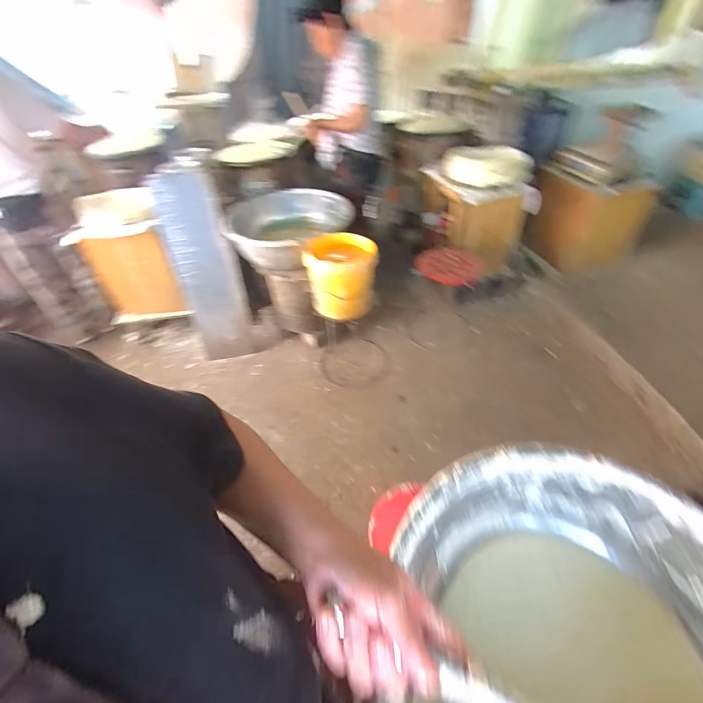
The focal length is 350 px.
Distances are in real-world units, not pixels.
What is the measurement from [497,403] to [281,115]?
7.101 ft

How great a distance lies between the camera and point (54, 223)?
1601 mm

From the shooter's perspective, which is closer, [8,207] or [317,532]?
[317,532]

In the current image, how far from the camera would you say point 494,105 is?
218.6cm

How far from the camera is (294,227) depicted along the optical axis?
172.4 cm

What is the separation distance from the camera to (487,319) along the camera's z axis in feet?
6.690

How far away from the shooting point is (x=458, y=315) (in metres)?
2.072

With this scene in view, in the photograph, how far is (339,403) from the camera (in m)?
1.669

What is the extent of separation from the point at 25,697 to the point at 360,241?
140.4 cm

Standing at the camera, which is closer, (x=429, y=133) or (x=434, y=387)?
(x=434, y=387)

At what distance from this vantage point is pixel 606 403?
1509mm

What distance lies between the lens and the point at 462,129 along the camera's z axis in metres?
2.215

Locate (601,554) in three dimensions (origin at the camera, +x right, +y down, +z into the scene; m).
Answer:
(0.460, 0.373, 0.638)

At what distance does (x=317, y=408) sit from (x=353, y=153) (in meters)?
1.308

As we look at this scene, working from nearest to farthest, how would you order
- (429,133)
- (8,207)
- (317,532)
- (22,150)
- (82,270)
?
(317,532), (22,150), (8,207), (82,270), (429,133)

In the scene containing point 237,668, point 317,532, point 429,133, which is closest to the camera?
point 237,668

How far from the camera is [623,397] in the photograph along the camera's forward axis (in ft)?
4.995

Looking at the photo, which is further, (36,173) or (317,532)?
(36,173)

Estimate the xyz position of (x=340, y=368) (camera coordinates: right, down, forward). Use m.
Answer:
(-0.058, 0.089, 1.787)

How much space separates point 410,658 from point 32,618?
21.1 centimetres

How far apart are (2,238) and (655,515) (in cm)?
250.0

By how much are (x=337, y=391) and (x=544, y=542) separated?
3.743ft

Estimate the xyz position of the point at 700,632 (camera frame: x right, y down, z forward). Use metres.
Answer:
(0.549, 0.442, 0.545)
